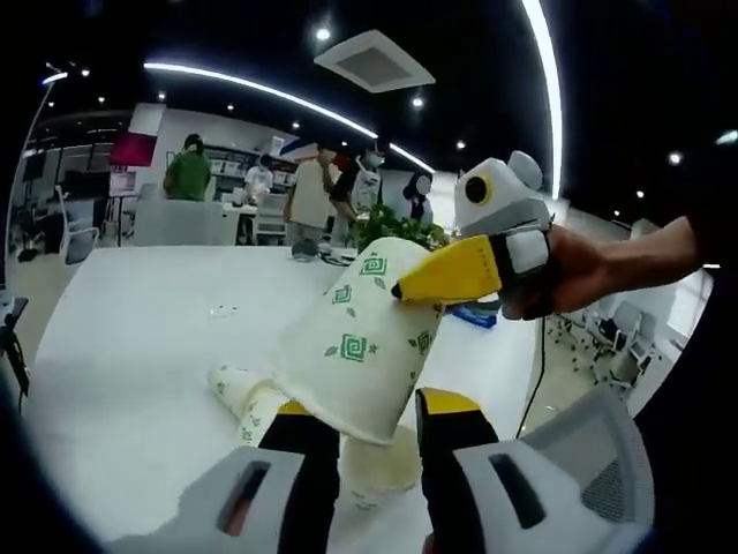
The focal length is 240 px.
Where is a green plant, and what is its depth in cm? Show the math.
Location: (381, 224)
Opposite edges: (353, 228), (439, 226)
Size in pixels = √((439 - 353)² + (228 - 226)²) = 86 px
Actual size ≈ 31.8 cm
Distance = focal length × actual size / size in pixels = 240 × 31.8 / 86 = 88.7 cm
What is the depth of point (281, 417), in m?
0.080
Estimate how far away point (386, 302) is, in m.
0.098
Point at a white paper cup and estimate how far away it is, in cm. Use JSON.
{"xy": [232, 383], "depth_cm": 23.5}
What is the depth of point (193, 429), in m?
0.192
